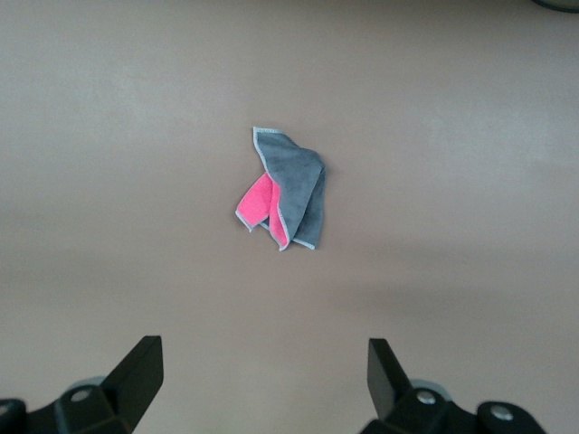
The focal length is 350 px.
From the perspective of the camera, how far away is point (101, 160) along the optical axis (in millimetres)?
553

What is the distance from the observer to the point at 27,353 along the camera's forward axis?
60.8 cm

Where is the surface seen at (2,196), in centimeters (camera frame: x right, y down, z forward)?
(-46.9, -3.5, 56.1)

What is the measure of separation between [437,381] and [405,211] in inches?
12.58

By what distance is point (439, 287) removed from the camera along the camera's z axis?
0.60 metres

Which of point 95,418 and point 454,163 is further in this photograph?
point 454,163

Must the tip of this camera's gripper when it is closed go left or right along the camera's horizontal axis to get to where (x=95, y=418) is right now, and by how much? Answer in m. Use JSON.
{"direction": "left", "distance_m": 0.044}

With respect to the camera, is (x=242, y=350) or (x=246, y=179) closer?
(x=246, y=179)

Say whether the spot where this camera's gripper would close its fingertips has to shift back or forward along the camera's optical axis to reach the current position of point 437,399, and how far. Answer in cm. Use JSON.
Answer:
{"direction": "back", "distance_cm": 6.1}

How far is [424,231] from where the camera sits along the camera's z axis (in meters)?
0.58

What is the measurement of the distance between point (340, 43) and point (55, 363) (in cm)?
72.2

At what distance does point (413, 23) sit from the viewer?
525 mm

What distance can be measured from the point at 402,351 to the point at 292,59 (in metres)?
0.52

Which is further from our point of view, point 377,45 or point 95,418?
point 377,45

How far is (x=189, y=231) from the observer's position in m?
0.57

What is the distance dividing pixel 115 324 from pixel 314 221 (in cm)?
38.7

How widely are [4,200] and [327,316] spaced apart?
564 millimetres

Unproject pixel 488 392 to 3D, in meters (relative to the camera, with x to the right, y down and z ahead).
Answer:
(0.358, 0.318, 0.632)

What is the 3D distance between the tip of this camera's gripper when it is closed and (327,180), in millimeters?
423

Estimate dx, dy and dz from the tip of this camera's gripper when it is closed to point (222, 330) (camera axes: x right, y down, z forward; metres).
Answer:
(-0.110, 0.134, 0.441)

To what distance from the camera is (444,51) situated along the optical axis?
53.2cm

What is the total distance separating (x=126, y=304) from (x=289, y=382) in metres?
0.32

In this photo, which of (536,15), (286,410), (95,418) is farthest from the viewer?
(286,410)

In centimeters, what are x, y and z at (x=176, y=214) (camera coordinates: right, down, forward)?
(-18.7, -0.6, 57.0)

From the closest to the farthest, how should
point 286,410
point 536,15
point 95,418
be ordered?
1. point 95,418
2. point 536,15
3. point 286,410

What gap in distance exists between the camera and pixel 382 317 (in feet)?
1.98

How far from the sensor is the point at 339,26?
0.52 meters
